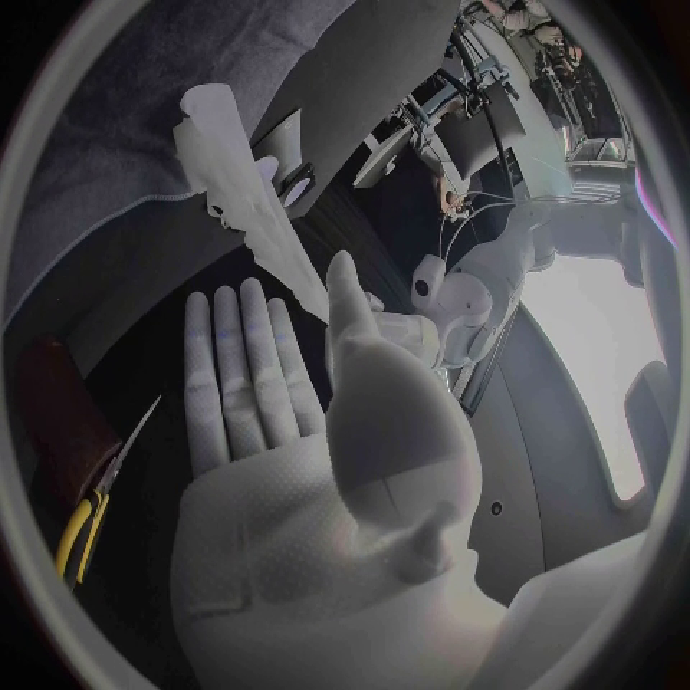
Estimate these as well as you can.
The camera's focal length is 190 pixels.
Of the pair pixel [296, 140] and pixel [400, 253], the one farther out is pixel [400, 253].
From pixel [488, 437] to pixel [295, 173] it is 169 centimetres.
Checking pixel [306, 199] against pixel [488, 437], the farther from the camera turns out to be pixel [488, 437].
